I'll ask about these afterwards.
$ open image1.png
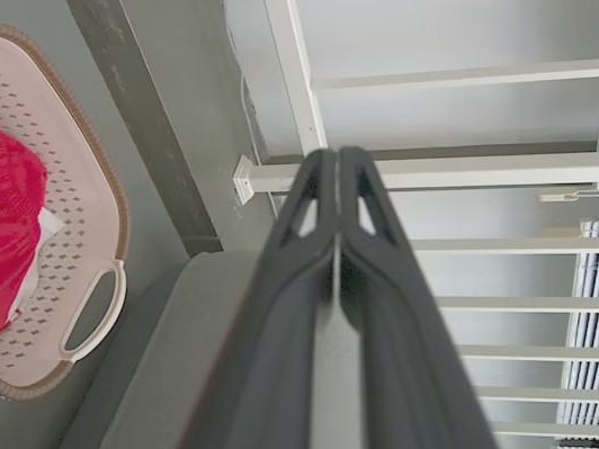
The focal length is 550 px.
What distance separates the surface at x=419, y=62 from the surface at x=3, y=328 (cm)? 84.5
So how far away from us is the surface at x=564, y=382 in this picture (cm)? 140.4
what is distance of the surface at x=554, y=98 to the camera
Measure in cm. 101.3
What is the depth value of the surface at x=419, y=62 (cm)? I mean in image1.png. 106.3
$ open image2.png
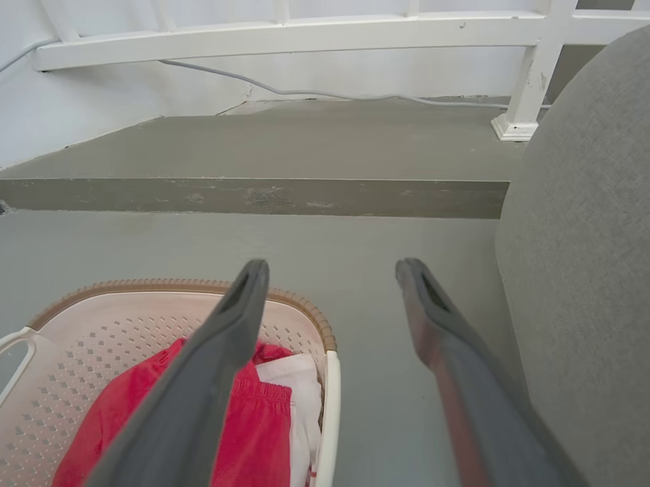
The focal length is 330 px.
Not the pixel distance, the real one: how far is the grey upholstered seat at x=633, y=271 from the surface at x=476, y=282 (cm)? 29.8
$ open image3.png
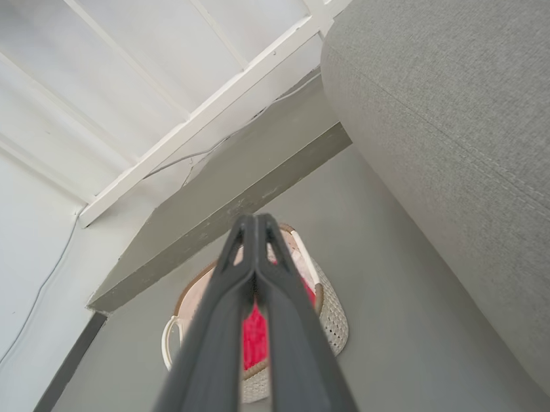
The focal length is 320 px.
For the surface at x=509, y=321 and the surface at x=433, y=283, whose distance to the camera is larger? surface at x=433, y=283
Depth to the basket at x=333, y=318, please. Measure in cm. 45.4
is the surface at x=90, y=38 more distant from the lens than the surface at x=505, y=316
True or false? True.
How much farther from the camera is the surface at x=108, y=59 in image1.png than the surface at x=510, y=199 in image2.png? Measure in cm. 42.1
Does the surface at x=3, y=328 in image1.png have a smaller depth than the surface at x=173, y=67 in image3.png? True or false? True.
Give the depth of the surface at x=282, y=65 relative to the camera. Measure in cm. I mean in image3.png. 98.3
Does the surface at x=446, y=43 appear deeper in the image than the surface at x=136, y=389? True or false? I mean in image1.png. True.
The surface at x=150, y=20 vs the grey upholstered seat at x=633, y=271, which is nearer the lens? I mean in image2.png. grey upholstered seat at x=633, y=271
